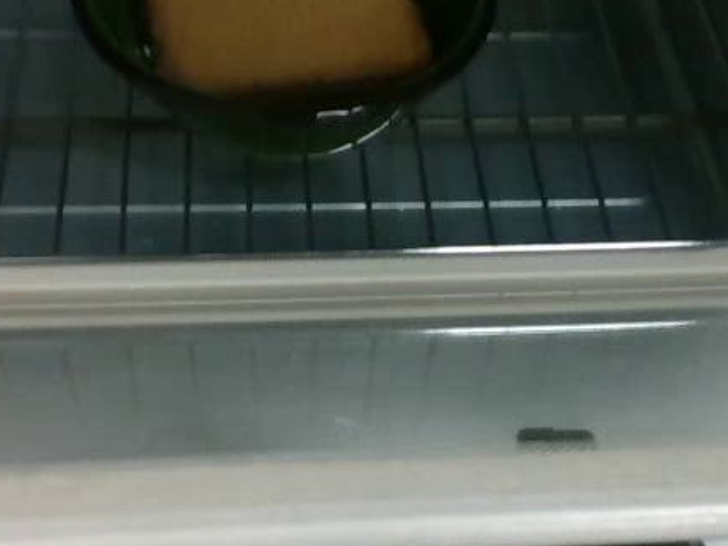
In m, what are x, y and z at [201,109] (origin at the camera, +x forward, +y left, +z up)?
(0.347, 0.054, 0.054)

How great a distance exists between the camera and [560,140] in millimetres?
461

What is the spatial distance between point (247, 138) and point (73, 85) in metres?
0.142

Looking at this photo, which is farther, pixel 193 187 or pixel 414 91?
pixel 193 187

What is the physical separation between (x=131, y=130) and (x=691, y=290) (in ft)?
0.795

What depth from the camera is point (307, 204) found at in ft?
1.416

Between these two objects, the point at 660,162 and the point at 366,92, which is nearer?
the point at 366,92

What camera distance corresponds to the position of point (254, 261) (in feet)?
1.230

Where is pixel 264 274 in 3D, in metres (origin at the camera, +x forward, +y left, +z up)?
(0.372, 0.036, -0.001)

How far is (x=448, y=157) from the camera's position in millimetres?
452

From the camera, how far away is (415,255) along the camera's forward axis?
1.248ft

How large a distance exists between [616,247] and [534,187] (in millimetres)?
66

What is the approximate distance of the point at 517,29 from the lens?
0.503 meters

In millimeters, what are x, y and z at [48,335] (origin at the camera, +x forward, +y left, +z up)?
(370, 112, -23)

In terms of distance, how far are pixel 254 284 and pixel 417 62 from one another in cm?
10.3

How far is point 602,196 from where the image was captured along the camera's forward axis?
44.3 centimetres

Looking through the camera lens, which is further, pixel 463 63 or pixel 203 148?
pixel 203 148

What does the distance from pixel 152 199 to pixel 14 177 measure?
57 mm

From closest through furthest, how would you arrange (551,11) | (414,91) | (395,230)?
(414,91) < (395,230) < (551,11)

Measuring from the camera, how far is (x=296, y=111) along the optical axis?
1.119 feet

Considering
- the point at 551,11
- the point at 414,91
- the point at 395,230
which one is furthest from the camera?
the point at 551,11

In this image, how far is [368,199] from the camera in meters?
0.434

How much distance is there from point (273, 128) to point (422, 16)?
87 mm
